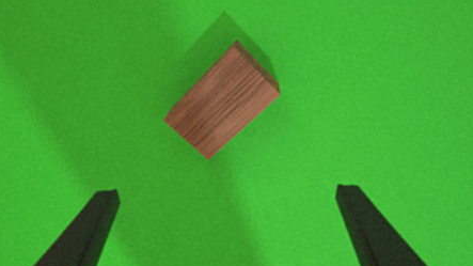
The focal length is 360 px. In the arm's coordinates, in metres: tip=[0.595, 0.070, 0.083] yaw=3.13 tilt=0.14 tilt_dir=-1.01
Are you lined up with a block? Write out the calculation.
Block: at (223, 100)
Spot straight below the gripper: (244, 82)
Offset right in the picture: about -0.012 m
Offset up in the picture: about -0.010 m
Picture right, in the arm's axes = (cos(yaw), sin(yaw)) = (cos(3.13), sin(3.13)) = (-1.000, 0.012)
Picture up, in the arm's axes = (-sin(yaw), cos(yaw)) = (-0.012, -1.000)
Move = offset right * picture right + offset up * picture up = -0.012 * (-1.000, 0.012) + (-0.010) * (-0.012, -1.000) = (0.012, 0.010) m
Target = tip + move = (0.595, 0.070) + (0.012, 0.010) = (0.607, 0.080) m
Length of the move = sqrt(0.012^2 + 0.010^2) = 0.016 m
Lined up (within 0.02 m)? 0.016 < 0.02, so yes
